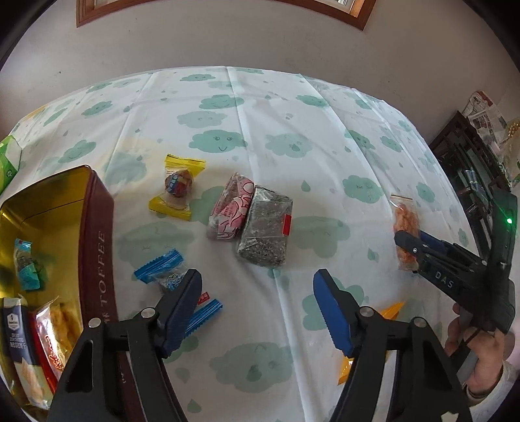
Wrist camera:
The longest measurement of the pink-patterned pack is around 5.6 cm.
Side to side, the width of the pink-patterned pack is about 2.5 cm.
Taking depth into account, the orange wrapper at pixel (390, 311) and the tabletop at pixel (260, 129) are 25.7 cm apart.
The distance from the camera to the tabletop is 24.8 cm.
